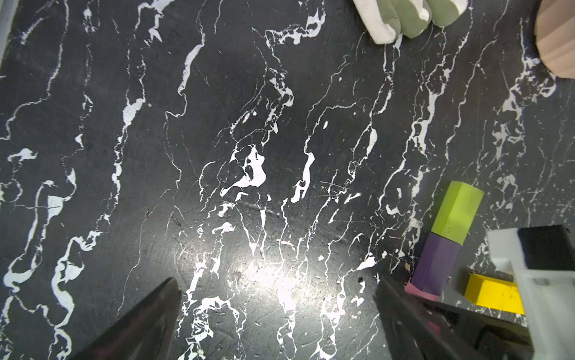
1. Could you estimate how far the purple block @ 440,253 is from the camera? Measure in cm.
About 22.2 cm from the camera.
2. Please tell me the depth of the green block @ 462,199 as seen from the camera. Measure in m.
Close to 0.220 m.
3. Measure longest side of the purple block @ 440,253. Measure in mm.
60 mm or so.
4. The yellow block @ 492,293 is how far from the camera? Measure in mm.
Its depth is about 235 mm.
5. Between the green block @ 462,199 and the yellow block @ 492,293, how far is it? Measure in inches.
I'd say 4.6 in.
